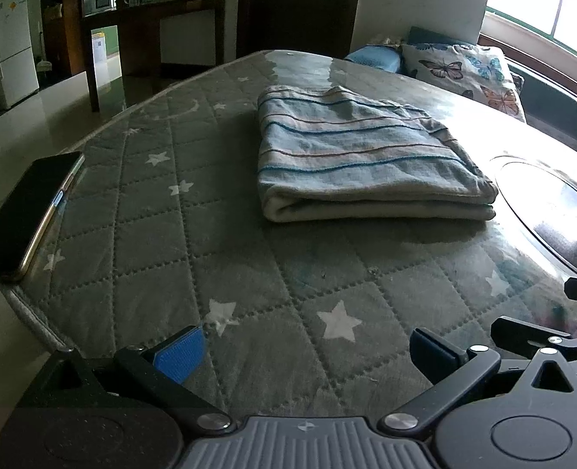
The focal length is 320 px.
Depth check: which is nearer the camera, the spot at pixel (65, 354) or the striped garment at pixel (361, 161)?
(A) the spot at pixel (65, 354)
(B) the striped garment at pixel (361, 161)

(A)

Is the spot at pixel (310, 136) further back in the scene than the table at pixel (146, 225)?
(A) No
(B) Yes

(B)

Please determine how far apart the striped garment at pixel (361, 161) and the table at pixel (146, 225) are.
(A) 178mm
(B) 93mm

(A)

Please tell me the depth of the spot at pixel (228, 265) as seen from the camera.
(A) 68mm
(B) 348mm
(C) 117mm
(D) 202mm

(D)

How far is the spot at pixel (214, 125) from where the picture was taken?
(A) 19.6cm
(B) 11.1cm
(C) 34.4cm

(C)

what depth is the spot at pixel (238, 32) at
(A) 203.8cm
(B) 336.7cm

(A)

